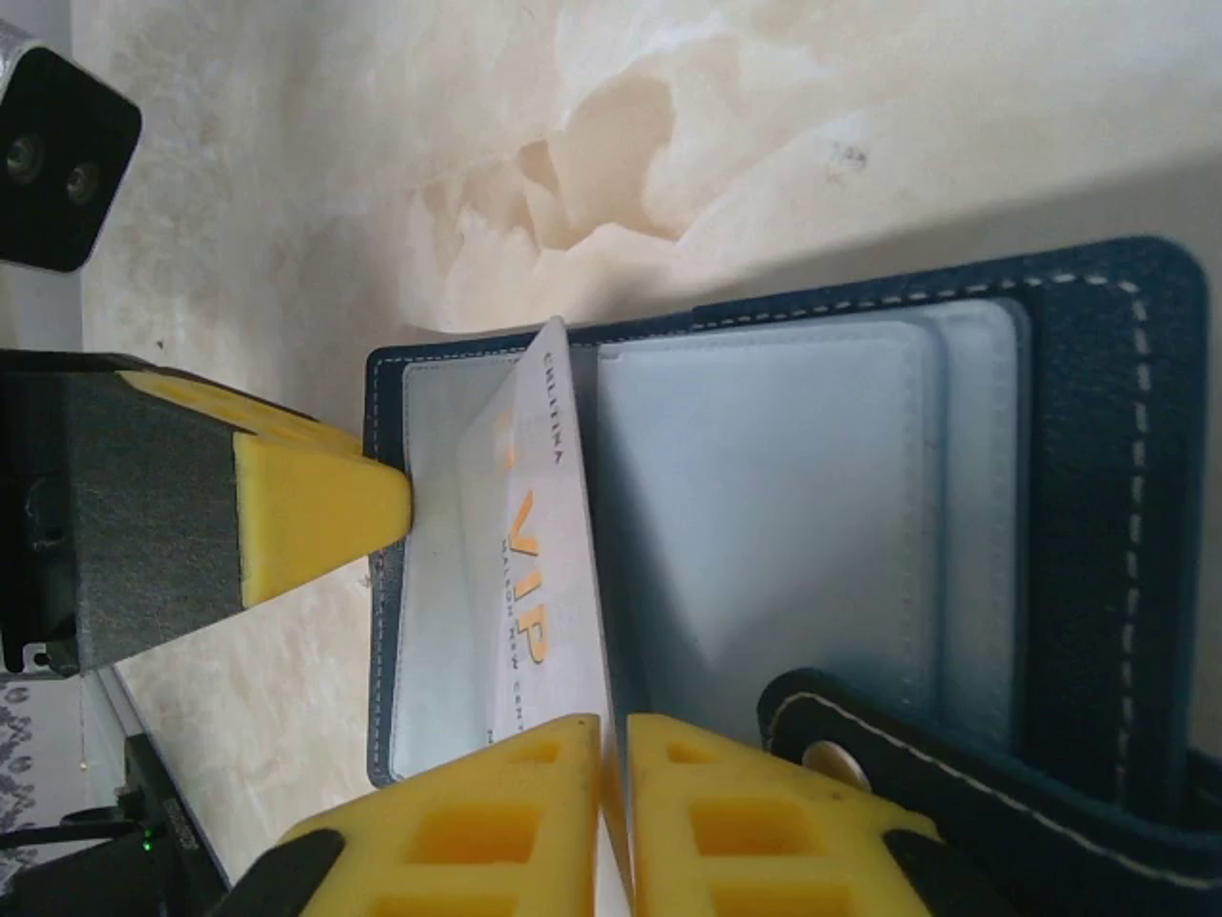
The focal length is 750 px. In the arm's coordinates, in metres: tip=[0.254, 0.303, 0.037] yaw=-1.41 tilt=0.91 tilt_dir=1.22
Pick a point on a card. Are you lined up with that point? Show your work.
Card: at (545, 575)
Going straight down, the gripper lands at: (686, 723)
Offset right in the picture ≈ -0.028 m
Offset up in the picture ≈ 0.018 m
Picture right, in the arm's axes = (cos(yaw), sin(yaw)) = (cos(-1.41), sin(-1.41)) = (0.160, -0.987)
Picture up, in the arm's axes = (-sin(yaw), cos(yaw)) = (0.987, 0.160)
Move = offset right × picture right + offset up × picture up = -0.028 × (0.160, -0.987) + 0.018 × (0.987, 0.160) = (0.013, 0.031) m
Goal = tip + move = (0.254, 0.303) + (0.013, 0.031) = (0.267, 0.334) m
Distance to move = √(0.013² + 0.031²) = 0.034 m
Lined up (within 0.02 m)? 0.034 ≥ 0.02, so no
